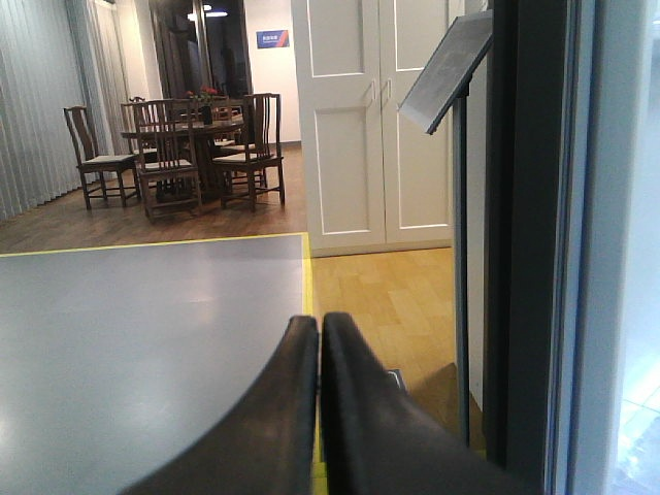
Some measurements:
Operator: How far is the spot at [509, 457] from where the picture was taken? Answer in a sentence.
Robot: Looking through the camera, the spot at [509, 457] is about 0.47 m away.
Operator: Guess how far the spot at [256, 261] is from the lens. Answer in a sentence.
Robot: From the lens, the spot at [256, 261] is about 3.33 m away.
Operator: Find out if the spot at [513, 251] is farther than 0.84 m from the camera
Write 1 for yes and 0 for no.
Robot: 0
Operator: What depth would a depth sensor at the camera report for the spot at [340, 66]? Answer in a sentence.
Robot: The spot at [340, 66] has a depth from the camera of 3.09 m.
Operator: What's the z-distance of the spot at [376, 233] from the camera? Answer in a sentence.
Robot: The camera depth at the spot at [376, 233] is 3.40 m.
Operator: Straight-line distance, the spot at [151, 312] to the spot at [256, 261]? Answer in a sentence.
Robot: The direct distance between the spot at [151, 312] and the spot at [256, 261] works out to 0.84 m.
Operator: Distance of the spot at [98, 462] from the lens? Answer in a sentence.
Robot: The estimated depth of the spot at [98, 462] from the camera is 1.57 m.
